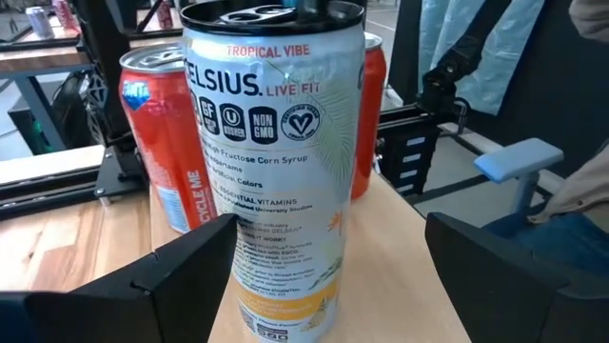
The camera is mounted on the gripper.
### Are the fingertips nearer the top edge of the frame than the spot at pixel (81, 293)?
yes

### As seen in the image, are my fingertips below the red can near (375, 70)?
yes

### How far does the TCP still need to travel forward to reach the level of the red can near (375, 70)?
roughly 11 centimeters

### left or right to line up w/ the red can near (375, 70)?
right

